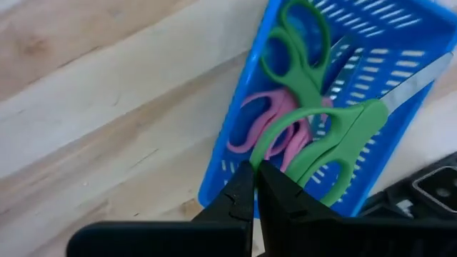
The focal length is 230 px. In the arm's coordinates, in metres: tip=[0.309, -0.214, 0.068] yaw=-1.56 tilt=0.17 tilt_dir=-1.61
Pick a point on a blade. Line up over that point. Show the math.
Blade: at (422, 71)
Where the gripper would land: (225, 118)
Offset right in the image: about 0.098 m
Offset up in the image: about 0.043 m
Image right, in the arm's axes = (cos(yaw), sin(yaw)) = (cos(-1.56), sin(-1.56)) = (0.011, -1.000)
Image up, in the arm's axes = (-sin(yaw), cos(yaw)) = (1.000, 0.011)
Move = offset right * image right + offset up * image up = 0.098 * (0.011, -1.000) + 0.043 * (1.000, 0.011) = (0.044, -0.098) m
Target = tip + move = (0.309, -0.214) + (0.044, -0.098) = (0.353, -0.312) m
Length of the move = sqrt(0.044^2 + (-0.098)^2) = 0.107 m
Lined up before moving (within 0.02 m)? 0.107 >= 0.02, so no
